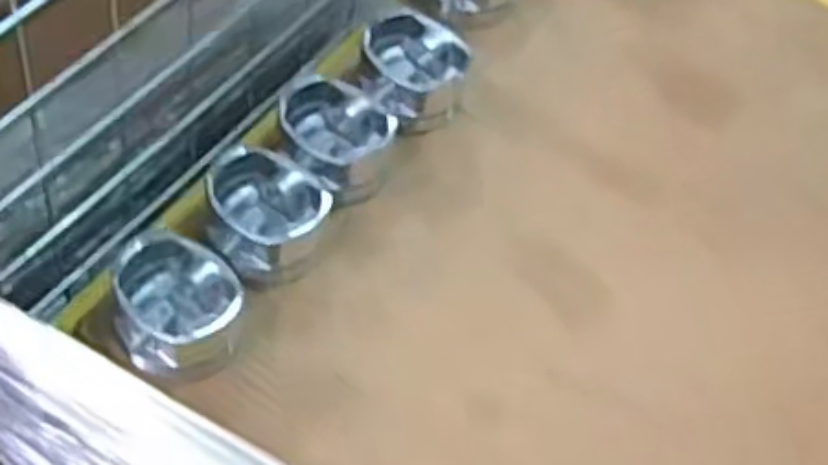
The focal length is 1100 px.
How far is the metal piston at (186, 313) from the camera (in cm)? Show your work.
Opposite edges: (169, 229), (169, 380)
Real span ≈ 8.9 cm
Span in the image = 380 − 229 = 151 px
Distance from the camera = focal length × real span ÷ span in the image = 1100 × 8.9 ÷ 151 = 64.8 cm
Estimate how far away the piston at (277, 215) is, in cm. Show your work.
Opposite edges: (267, 148), (267, 285)
Real span ≈ 8.6 cm
Span in the image = 285 − 148 = 137 px
Distance from the camera = focal length × real span ÷ span in the image = 1100 × 8.6 ÷ 137 = 69.1 cm
